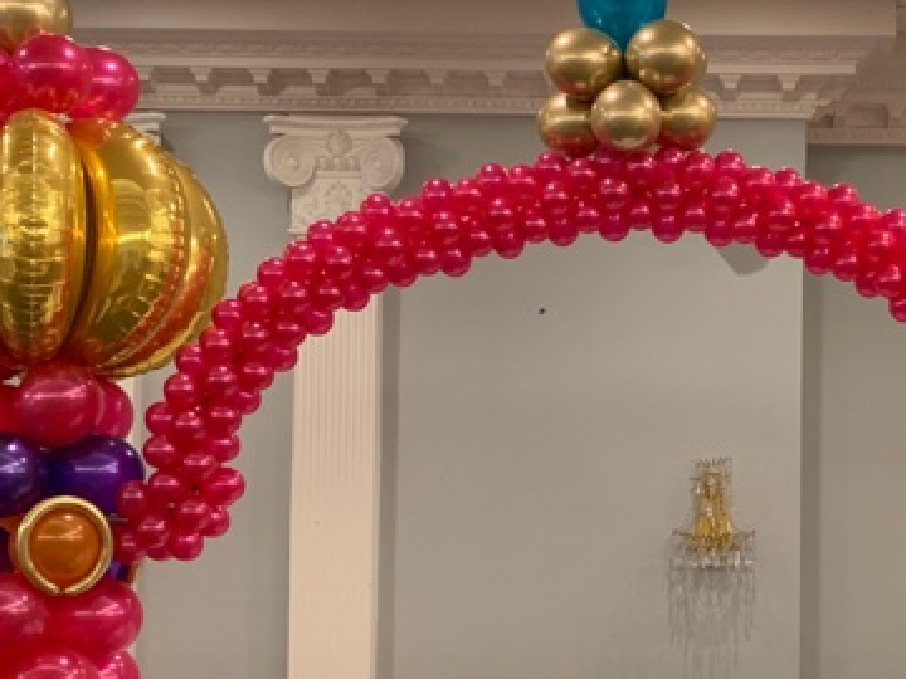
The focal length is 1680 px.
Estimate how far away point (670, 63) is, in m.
4.191
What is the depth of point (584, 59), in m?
4.234
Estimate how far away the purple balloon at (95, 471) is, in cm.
403.1
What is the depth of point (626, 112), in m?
4.195
